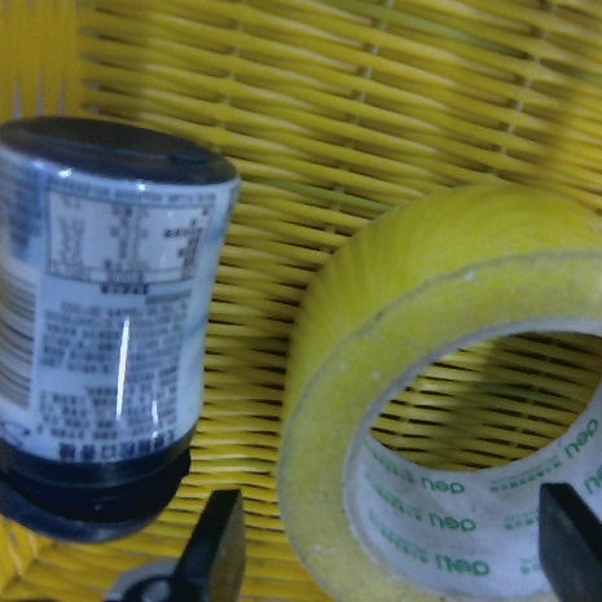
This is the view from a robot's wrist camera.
**Question:** What's the straight-line gap from fingertip to the tape seen at (447, 259)? Tell me briefly.
**Answer:** Looks like 77 mm.

**Question:** What is the full left/right, up/down, forward/back move of the jaws toward the small dark-capped bottle seen at (96, 330)? Tell me briefly.
**Answer:** Estimate: 61 mm left, 55 mm up and 38 mm back.

**Question:** Say whether the yellow basket seen at (471, 97) is left of the gripper.
**Answer:** no

**Question:** For alignment with the yellow basket seen at (471, 97), how much vertical motion in the tool frame does the gripper need? Tell me briefly.
**Answer:** 108 mm up.

